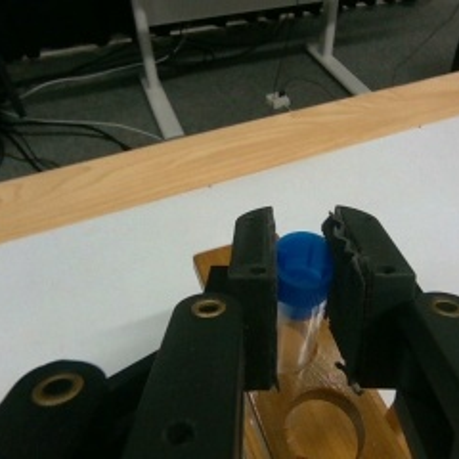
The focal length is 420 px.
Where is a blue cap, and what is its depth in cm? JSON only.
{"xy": [305, 255], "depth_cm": 9.3}
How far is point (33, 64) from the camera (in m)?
1.76
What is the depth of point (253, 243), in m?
0.09
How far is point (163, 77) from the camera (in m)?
1.71
